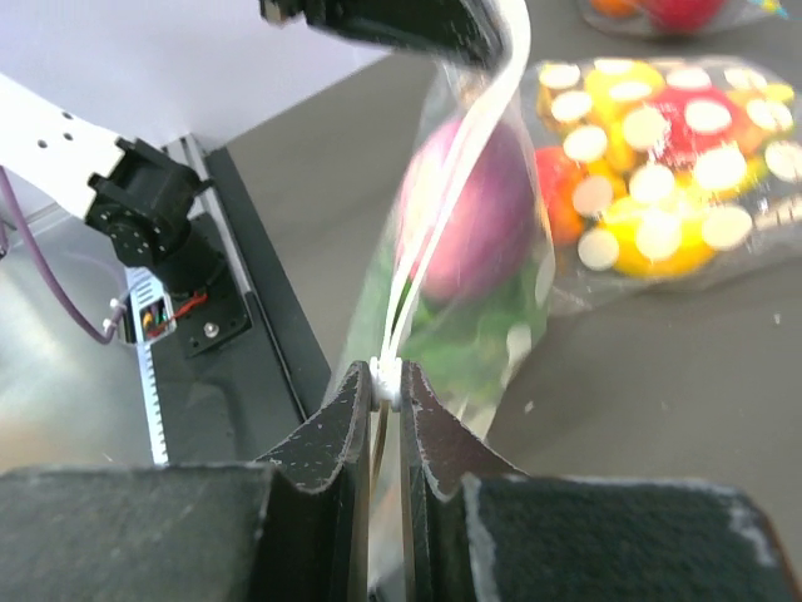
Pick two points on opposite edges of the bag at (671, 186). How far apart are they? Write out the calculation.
Physical size ≈ 18.5 cm
Endpoints: (654, 59), (686, 287)
Size in pixels = √((686 - 654)² + (287 - 59)²) = 230 px
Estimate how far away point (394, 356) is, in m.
0.140
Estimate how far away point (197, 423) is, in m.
0.421
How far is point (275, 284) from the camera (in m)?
0.503
